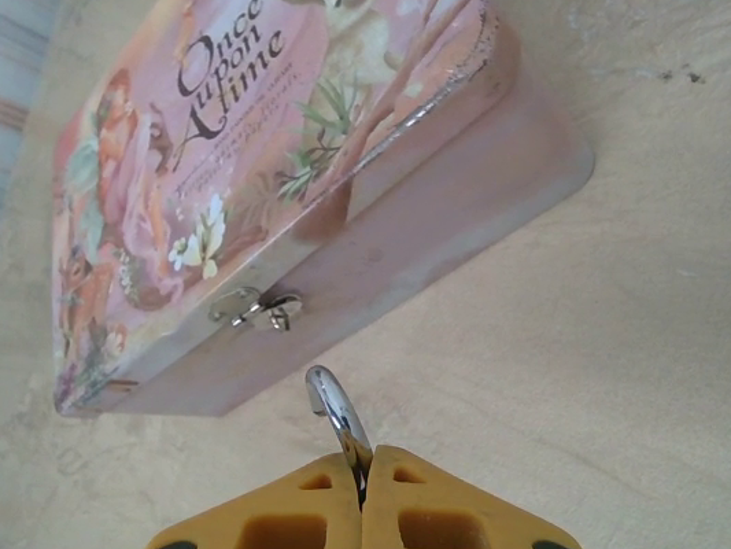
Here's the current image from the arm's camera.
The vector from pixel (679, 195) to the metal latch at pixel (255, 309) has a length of 6 inches.
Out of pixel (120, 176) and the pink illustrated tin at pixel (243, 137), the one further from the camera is pixel (120, 176).
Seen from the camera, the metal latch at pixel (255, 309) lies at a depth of 8 inches.
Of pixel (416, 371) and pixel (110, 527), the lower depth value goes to pixel (416, 371).
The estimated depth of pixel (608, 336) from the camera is 7 inches.
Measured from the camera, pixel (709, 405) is 6 inches away.
